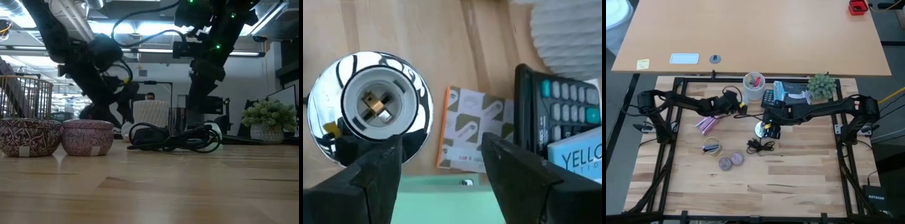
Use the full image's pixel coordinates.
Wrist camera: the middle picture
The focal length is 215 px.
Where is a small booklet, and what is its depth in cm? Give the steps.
Position in the image: (466, 134)
Endpoints: (471, 171), (482, 93)
Size in the image = sqrt((482 - 471)^2 + (171 - 93)^2) = 79 px
Actual size: about 7.4 cm
Depth = focal length * actual size / size in the image = 215 * 7.4 / 79 = 20.1 cm
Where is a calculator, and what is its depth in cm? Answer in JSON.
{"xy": [565, 108], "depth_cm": 20.6}
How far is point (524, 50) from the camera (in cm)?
23.0
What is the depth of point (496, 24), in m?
0.22
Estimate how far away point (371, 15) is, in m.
0.19
